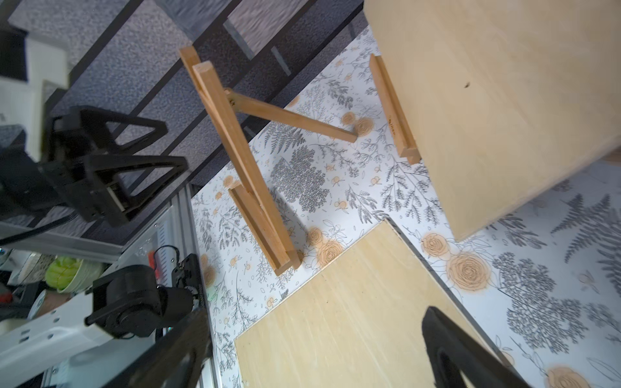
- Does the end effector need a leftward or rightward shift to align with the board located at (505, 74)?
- With the gripper as reference, the board located at (505, 74) sits to the right.
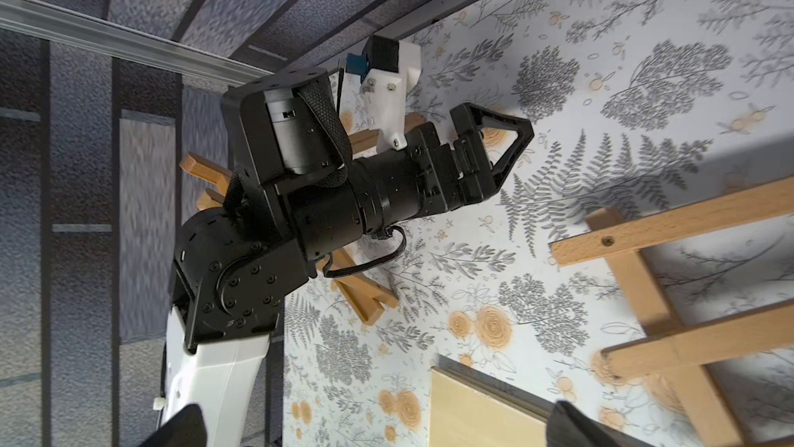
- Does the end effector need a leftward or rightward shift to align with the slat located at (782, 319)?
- With the gripper as reference, the slat located at (782, 319) sits to the right.
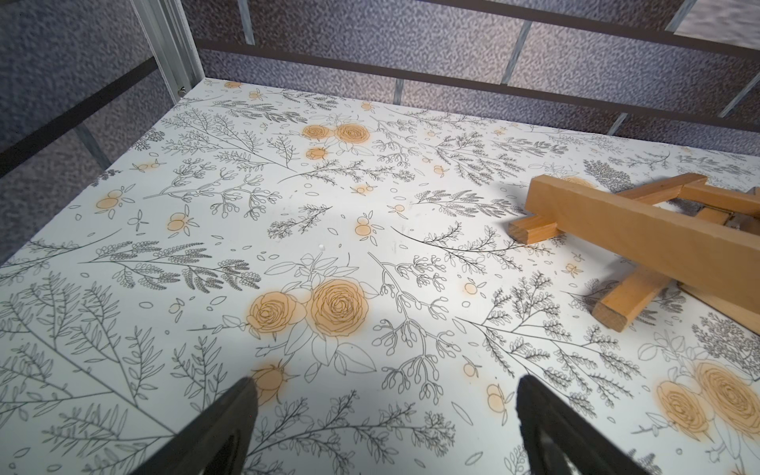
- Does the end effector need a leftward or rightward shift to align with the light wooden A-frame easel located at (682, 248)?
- With the gripper as reference, the light wooden A-frame easel located at (682, 248) sits to the right.
